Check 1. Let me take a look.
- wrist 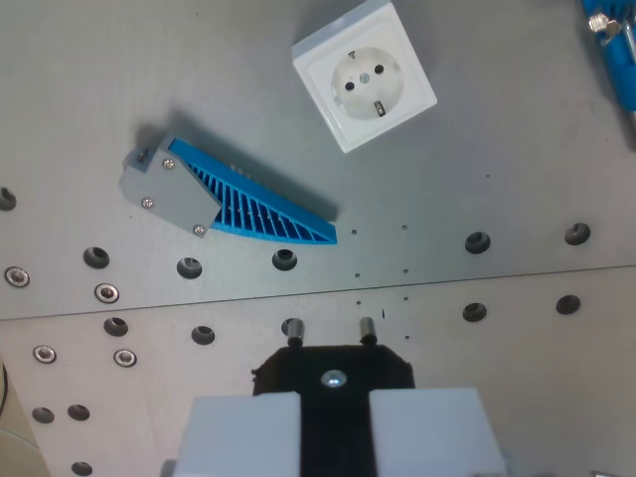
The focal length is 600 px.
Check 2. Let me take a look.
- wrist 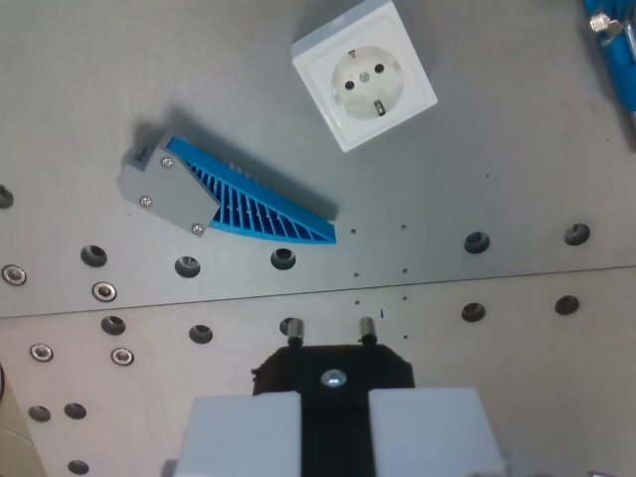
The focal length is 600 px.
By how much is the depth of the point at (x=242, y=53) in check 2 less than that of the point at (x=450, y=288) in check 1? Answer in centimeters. 8.5 cm
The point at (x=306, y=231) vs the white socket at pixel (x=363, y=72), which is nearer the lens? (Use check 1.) the white socket at pixel (x=363, y=72)
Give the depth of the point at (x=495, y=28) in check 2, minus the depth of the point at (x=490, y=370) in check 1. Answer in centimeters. -12.4 cm
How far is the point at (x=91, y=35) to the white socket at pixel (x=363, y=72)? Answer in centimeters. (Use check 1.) approximately 16.5 cm
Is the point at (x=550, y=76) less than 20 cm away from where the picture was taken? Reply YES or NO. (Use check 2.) NO
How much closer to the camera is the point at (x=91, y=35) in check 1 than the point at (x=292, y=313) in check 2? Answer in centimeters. 9.5 cm
